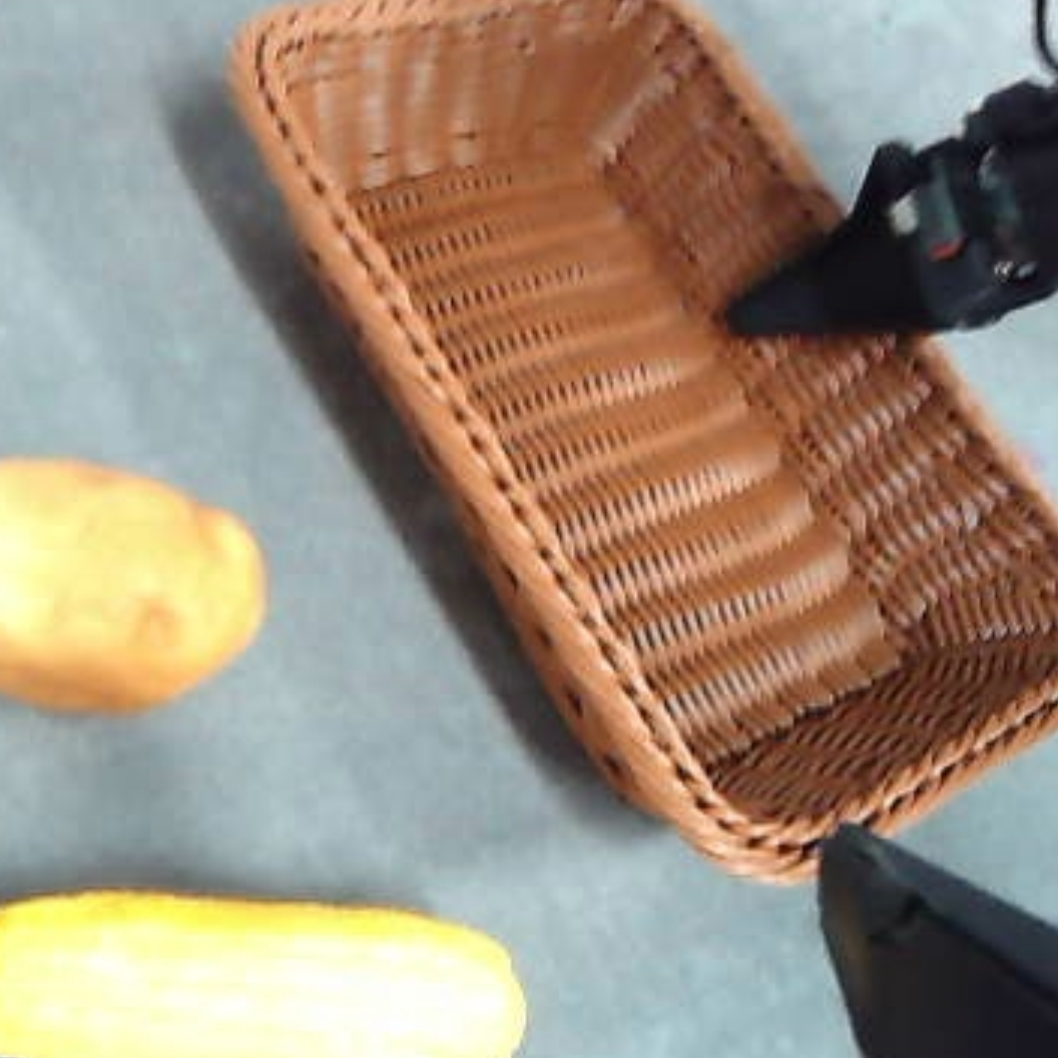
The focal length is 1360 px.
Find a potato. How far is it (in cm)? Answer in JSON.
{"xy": [58, 581], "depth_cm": 30.9}
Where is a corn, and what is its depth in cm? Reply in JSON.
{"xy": [118, 990], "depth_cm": 29.2}
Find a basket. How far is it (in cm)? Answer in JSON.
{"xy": [795, 590], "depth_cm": 45.7}
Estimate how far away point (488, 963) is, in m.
0.323
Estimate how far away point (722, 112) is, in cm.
49.4
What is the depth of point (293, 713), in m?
0.380
